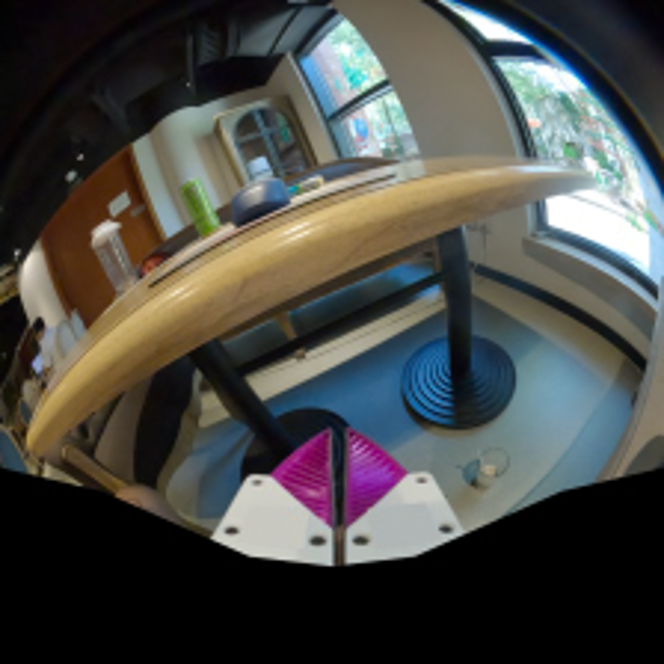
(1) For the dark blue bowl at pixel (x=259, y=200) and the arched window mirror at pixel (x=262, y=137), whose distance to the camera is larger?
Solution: arched window mirror
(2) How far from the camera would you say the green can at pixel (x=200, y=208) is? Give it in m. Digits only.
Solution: 0.492
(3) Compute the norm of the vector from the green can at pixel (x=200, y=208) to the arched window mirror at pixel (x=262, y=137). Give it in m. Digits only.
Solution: 2.444
